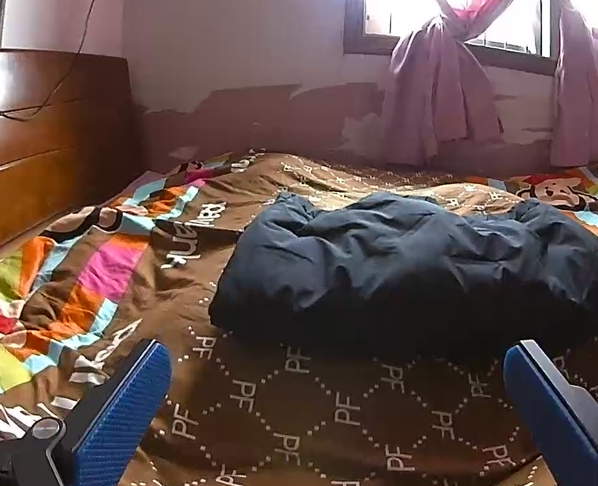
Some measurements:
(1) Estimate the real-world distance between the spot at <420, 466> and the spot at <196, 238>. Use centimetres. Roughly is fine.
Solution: 59 cm
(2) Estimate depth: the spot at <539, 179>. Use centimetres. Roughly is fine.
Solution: 127 cm
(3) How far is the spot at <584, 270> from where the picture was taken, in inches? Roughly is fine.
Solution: 17 in
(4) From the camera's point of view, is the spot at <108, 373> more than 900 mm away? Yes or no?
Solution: no
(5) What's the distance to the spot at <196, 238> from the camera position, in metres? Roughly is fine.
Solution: 0.78 m
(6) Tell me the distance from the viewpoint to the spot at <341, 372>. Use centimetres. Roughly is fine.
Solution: 41 cm
